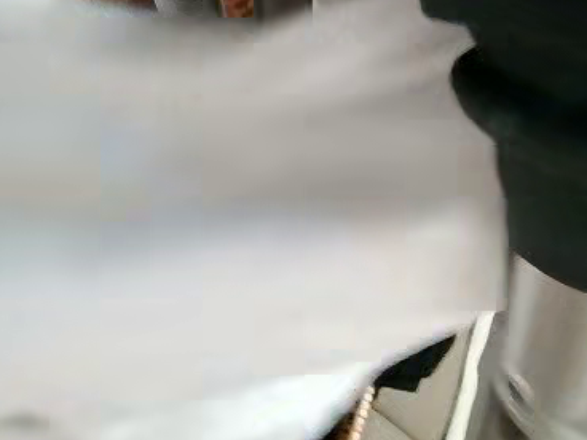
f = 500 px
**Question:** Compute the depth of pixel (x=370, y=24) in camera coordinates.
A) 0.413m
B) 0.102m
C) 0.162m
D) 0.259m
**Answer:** B) 0.102m

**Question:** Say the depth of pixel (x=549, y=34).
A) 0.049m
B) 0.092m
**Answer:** A) 0.049m

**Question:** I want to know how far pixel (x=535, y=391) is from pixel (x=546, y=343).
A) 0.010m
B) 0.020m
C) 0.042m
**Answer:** A) 0.010m

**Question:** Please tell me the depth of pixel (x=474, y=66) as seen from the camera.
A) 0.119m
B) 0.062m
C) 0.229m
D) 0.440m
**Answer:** B) 0.062m

